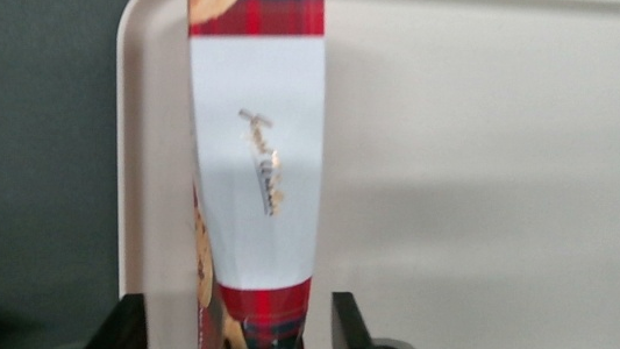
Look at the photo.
Input: Ignoring left-right and up-down, how far ahead of the fingers along the gripper's axis is the tray @ column 474, row 165? Give it in inches.
Output: 2.7
Input: By how much, and which way, is the red box @ column 265, row 199 off to the side of the gripper? Give it in inches. Use signs: + is left.
Output: -0.5
Input: Which way should I jog the tool to line it up with the tray @ column 474, row 165, left or right?
Output: right
